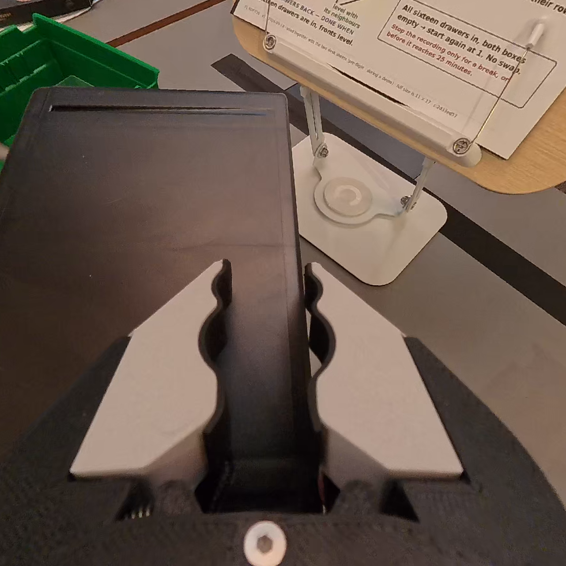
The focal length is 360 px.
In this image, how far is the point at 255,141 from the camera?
211 millimetres

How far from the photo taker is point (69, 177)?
18.8 cm

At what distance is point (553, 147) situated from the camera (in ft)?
0.884

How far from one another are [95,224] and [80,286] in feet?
0.114

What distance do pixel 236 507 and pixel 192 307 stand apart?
73 mm

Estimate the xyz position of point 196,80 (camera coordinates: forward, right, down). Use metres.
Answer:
(0.584, -0.141, -0.324)

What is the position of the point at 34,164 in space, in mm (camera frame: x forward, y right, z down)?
(191, -135, -63)

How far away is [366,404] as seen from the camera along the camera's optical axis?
2.94 inches

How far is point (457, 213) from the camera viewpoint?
0.479 metres

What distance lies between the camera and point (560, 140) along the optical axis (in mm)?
268

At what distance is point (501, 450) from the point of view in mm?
67

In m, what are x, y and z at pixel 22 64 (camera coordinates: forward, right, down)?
(0.473, -0.346, -0.288)

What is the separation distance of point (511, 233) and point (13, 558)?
0.542 meters

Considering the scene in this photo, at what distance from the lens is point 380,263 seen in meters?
0.429

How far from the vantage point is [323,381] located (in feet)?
0.262
